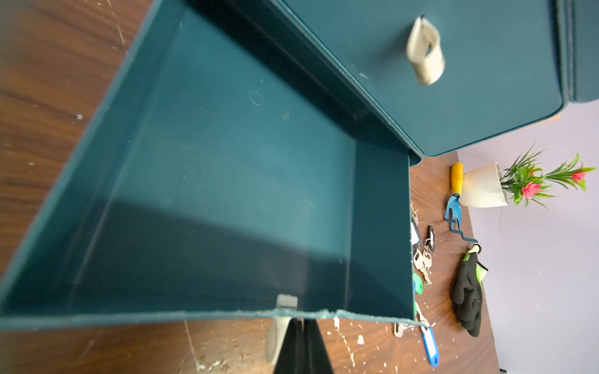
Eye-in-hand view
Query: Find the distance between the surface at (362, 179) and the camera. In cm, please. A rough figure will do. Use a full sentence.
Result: Looking through the camera, the surface at (362, 179) is about 19 cm away.
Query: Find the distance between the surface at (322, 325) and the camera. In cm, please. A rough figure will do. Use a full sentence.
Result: Looking through the camera, the surface at (322, 325) is about 17 cm away.
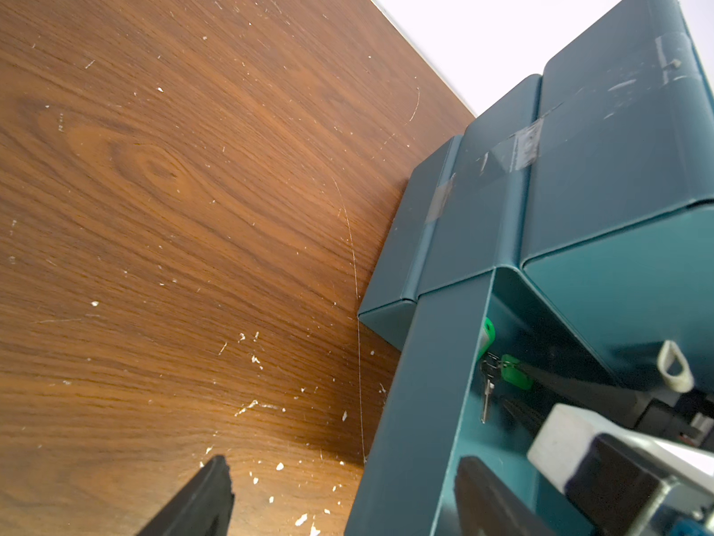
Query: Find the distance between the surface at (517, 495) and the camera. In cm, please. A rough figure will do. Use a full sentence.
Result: Looking through the camera, the surface at (517, 495) is about 24 cm away.
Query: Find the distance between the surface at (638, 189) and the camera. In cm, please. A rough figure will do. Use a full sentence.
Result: Looking through the camera, the surface at (638, 189) is about 15 cm away.
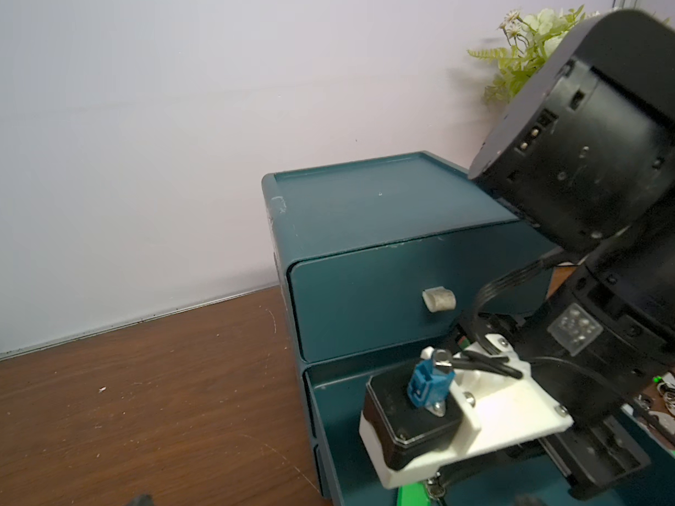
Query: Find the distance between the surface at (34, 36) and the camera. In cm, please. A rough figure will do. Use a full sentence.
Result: Looking through the camera, the surface at (34, 36) is about 45 cm away.
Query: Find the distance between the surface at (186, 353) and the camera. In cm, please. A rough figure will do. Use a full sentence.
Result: Looking through the camera, the surface at (186, 353) is about 50 cm away.
